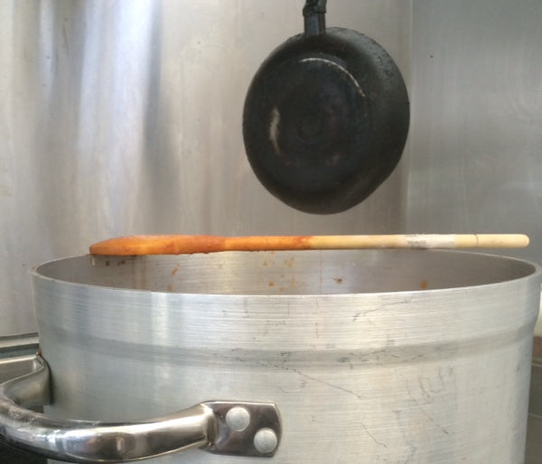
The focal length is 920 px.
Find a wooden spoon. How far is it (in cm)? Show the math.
Pixel: (300, 241)
Endpoints: (90, 248), (527, 237)
Size in the image = √((527 − 90)² + (248 − 237)²) = 437 px
Real size ≈ 34.0 cm
Distance = focal length × real size / size in the image = 920 × 34.0 / 437 = 71.6 cm
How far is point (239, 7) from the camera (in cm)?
94.0
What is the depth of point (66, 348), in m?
0.578
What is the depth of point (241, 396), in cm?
53.3
